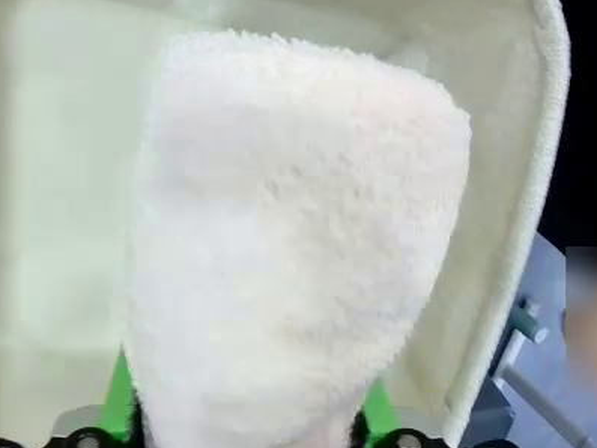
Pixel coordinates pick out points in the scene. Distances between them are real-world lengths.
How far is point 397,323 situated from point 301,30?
0.153 metres

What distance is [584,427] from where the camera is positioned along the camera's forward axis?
159.3cm

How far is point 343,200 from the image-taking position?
87mm

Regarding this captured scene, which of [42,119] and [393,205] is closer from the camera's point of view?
[393,205]

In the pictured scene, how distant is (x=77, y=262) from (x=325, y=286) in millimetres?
168

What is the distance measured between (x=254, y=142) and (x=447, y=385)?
14.2 cm

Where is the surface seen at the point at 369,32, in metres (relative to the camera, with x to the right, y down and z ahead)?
(0.030, -0.080, 0.217)

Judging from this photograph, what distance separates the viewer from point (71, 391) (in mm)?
245

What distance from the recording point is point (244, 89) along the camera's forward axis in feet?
0.268

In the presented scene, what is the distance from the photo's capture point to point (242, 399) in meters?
0.096

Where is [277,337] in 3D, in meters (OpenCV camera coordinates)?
(-0.004, 0.020, 0.093)

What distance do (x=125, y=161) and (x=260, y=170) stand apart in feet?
0.492

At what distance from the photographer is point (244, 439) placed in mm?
98

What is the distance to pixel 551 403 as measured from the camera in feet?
5.554

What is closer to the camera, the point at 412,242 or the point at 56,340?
the point at 412,242

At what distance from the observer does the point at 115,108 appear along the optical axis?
210mm
